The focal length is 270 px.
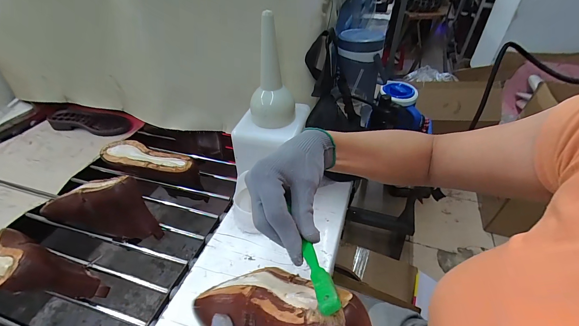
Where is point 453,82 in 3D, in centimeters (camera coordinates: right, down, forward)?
(74.9, -36.6, 124.3)

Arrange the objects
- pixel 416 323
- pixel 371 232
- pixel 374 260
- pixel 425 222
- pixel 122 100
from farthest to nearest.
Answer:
pixel 425 222, pixel 371 232, pixel 374 260, pixel 122 100, pixel 416 323

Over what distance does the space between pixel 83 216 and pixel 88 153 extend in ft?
0.97

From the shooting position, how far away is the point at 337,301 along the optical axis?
171 mm

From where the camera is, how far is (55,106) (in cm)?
88.7

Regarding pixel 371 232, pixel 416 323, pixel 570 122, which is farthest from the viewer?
pixel 371 232

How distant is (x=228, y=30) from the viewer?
19.84 inches

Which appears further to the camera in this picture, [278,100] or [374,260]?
[374,260]

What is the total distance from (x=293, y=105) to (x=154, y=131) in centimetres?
54.0

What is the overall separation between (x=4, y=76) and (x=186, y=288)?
97.5 centimetres

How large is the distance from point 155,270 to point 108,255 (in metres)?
0.14

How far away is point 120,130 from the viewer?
84.2cm

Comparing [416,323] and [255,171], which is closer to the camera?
[255,171]

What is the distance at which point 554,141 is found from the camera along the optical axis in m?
0.23

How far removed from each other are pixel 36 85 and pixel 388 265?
4.430ft

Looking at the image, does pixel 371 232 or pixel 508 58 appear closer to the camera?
pixel 371 232

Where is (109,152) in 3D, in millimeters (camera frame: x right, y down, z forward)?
(-451, -26, 682)

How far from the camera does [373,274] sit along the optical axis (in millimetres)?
1020

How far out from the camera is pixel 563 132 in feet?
0.74

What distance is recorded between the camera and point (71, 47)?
2.298ft

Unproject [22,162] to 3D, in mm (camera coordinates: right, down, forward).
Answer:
(-747, -2, 760)

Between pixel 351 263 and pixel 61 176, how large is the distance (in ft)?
3.19

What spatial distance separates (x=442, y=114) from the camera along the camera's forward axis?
119.5 centimetres
